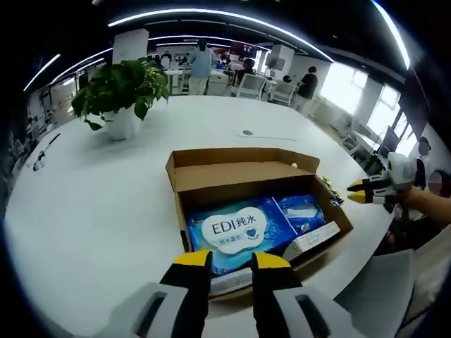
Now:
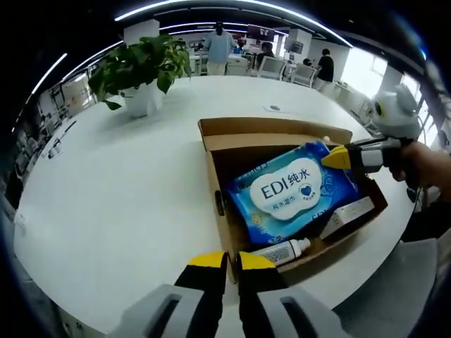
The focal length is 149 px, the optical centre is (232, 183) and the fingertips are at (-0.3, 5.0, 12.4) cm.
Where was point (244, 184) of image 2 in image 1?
[198, 219]
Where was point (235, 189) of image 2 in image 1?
[189, 222]
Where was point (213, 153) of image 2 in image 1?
[179, 194]
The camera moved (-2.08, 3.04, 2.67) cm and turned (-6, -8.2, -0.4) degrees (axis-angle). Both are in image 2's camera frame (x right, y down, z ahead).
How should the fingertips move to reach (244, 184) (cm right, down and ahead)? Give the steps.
Same point in image 1: (198, 219)
Lens distortion: too large to triangulate
Depth by eye ≈ 20.6 cm
Right of the camera = (x − centre x) × depth ÷ focal length = (244 − 232) × 20.6 ÷ 149 = 1.7 cm
Down from the camera = (y − centre y) × depth ÷ focal length = (184 − 183) × 20.6 ÷ 149 = 0.1 cm
Offset = (right, down, depth) − fingertips = (1.7, 0.1, 20.6) − (-0.3, 5.0, 12.4) = (2.0, -4.9, 8.2) cm
Between the fingers? no
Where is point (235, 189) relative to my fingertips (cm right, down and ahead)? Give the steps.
Same point in image 1: (189, 222)
Lens distortion: too large to triangulate
Depth by eye ≈ 20.6 cm
Right of the camera = (x − centre x) × depth ÷ focal length = (235 − 232) × 20.6 ÷ 149 = 0.4 cm
Down from the camera = (y − centre y) × depth ÷ focal length = (189 − 183) × 20.6 ÷ 149 = 0.8 cm
Offset = (right, down, depth) − fingertips = (0.4, 0.8, 20.6) − (-0.3, 5.0, 12.4) = (0.7, -4.2, 8.2) cm
Between the fingers? no
